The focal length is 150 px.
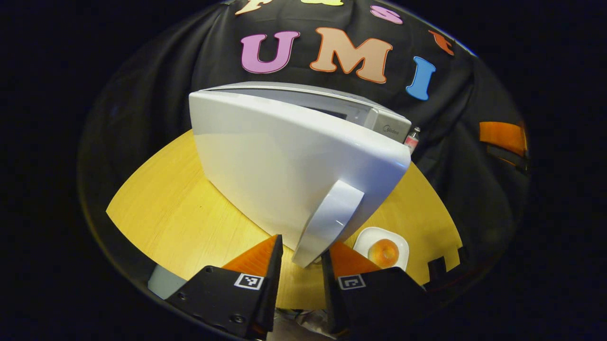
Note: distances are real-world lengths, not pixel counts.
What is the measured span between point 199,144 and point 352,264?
0.304 m

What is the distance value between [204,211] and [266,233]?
0.148 m

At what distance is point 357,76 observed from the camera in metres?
0.505

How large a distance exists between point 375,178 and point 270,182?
0.321 ft

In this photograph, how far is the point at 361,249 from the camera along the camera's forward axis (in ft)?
0.830

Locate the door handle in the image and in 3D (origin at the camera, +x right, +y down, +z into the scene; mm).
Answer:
(329, 222), at (16, 33, 86)

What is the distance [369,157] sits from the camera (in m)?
0.076

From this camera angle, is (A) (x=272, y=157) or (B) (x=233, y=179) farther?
(B) (x=233, y=179)

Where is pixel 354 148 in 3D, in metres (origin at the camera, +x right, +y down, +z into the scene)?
(0.028, -0.016, 0.078)

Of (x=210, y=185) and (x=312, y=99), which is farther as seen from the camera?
(x=210, y=185)

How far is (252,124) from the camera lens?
4.62 inches

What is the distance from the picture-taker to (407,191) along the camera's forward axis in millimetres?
427

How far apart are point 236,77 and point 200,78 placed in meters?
0.251

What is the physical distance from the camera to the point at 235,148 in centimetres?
15.4

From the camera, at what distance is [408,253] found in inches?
9.42

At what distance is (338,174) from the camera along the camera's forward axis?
0.094 metres

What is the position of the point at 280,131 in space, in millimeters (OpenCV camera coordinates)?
(-16, -34, 103)

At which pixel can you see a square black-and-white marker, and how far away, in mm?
(250, 281), 60 mm

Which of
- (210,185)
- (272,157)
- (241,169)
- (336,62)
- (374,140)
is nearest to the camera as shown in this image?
(374,140)
